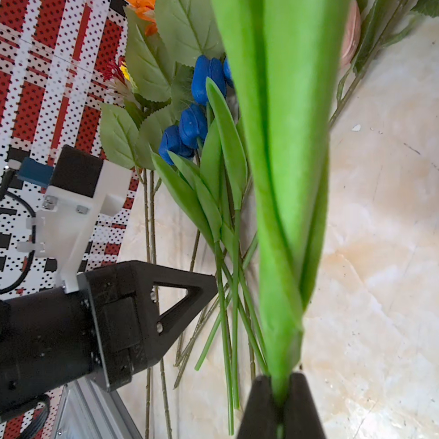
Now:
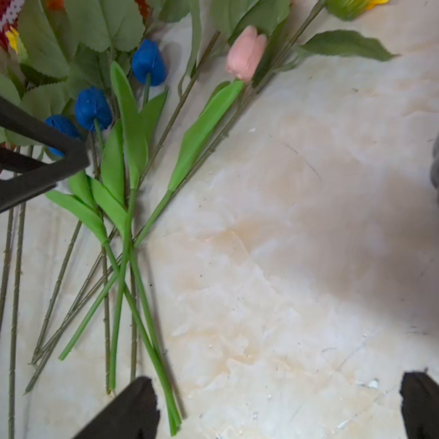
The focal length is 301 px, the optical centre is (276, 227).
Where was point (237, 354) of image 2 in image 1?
[356, 396]
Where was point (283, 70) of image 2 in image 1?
[392, 43]
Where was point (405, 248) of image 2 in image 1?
out of view
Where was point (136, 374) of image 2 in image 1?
[257, 393]
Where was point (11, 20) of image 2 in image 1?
[124, 52]
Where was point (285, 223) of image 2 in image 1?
[407, 247]
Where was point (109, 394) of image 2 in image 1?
[237, 409]
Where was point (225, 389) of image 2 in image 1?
[346, 431]
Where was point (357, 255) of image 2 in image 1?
out of view
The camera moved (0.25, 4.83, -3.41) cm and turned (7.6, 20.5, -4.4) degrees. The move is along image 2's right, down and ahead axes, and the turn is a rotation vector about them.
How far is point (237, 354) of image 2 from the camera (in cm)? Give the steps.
Same point in image 1: (356, 396)
Lens distortion: small, but non-square pixels can throw off triangulation
Depth ≈ 23.7 cm
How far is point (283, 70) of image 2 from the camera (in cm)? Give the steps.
Same point in image 1: (392, 43)
Lens distortion: small, but non-square pixels can throw off triangulation
Depth ≈ 28.6 cm
